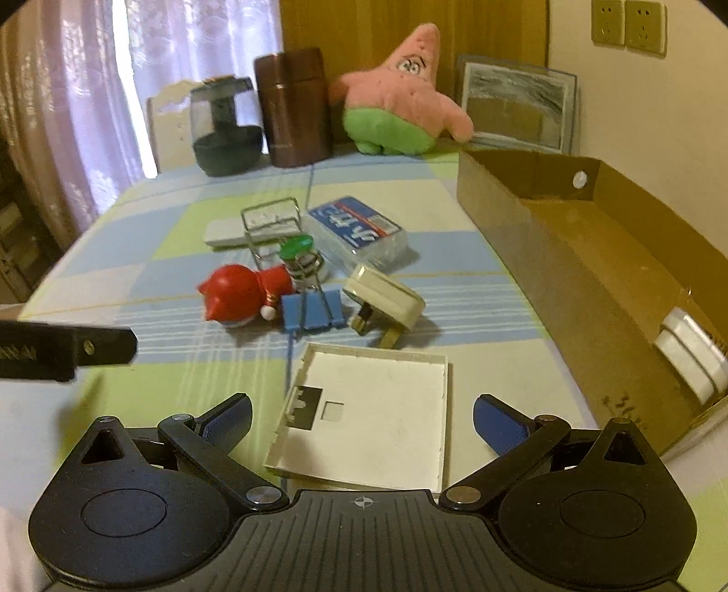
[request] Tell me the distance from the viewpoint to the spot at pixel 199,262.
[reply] Close to 30.8 centimetres.
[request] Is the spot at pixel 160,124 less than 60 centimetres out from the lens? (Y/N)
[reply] N
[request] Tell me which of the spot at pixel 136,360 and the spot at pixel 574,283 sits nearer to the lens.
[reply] The spot at pixel 574,283 is nearer the lens.
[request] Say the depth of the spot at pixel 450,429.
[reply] Roughly 17.2 centimetres from the viewpoint.
